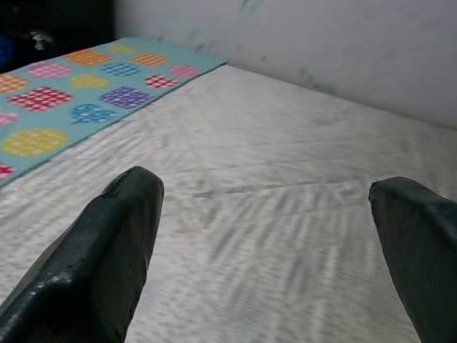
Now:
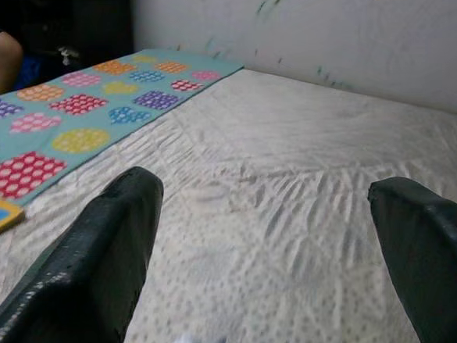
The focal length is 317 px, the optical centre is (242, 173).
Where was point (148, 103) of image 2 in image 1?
[116, 101]
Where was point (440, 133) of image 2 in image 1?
[417, 147]
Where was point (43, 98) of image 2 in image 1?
[3, 90]
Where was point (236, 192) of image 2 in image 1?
[188, 210]
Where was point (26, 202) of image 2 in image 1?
out of view
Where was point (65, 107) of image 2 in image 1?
[24, 101]
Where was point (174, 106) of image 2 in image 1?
[143, 105]
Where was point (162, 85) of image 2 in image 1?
[135, 80]
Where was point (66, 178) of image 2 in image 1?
[9, 186]
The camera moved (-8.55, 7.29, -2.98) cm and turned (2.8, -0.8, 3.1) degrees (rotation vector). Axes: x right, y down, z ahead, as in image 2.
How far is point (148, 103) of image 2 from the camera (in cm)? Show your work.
Match in image 1: (116, 101)
Lens distortion: small
Corrected for the turn = (116, 101) rotated by (-2.8, 0.8, -3.1) degrees = (119, 124)
Disparity in x = 119 − 148 = -29 px
Pixels from centre = 119 − 242 = -123 px
Depth = (focal length × move right − pixels from centre × move ahead) ÷ disparity = (317 × (-8.55) − (-123) × (-2.98)) ÷ (-29) = (-2710.35 − 366.54) ÷ (-29) = -3076.89 ÷ (-29) = 106.1 cm
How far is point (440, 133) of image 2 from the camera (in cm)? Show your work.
Match in image 1: (417, 147)
Lens distortion: small
Corrected for the turn = (417, 147) rotated by (-2.8, 0.8, -3.1) degrees = (421, 153)
Disparity in y = 153 − 133 = 20 px
Pixels from centre = 153 − 173 = -20 px
Depth = (focal length × move down − pixels from centre × move ahead) ÷ disparity = (317 × 7.29 − (-20) × (-2.98)) ÷ 20 = (2310.93 − 59.6) ÷ 20 = 2251.33 ÷ 20 = 112.6 cm
